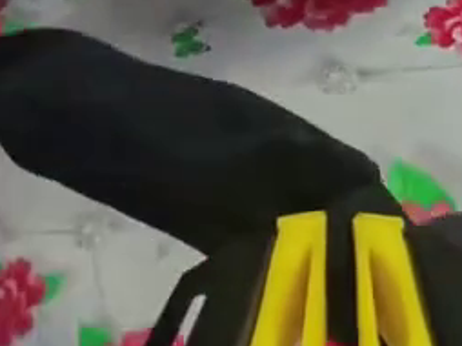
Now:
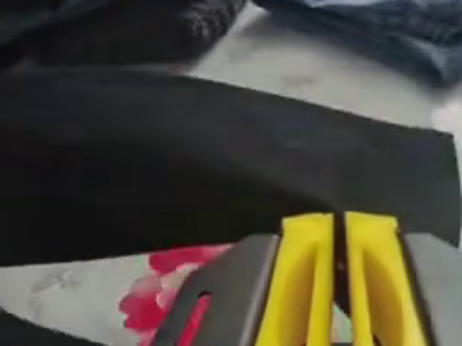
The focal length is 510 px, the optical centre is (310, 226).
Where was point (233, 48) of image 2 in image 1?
out of view
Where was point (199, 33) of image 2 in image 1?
out of view
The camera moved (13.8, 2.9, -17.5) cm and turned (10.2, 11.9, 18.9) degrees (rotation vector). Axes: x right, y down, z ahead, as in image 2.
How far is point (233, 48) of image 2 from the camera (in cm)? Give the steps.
In image 1: out of view, so can't triangulate
Estimated depth ≈ 66.8 cm
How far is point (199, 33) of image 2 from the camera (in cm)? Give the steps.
In image 1: out of view, so can't triangulate
Estimated depth ≈ 64.4 cm
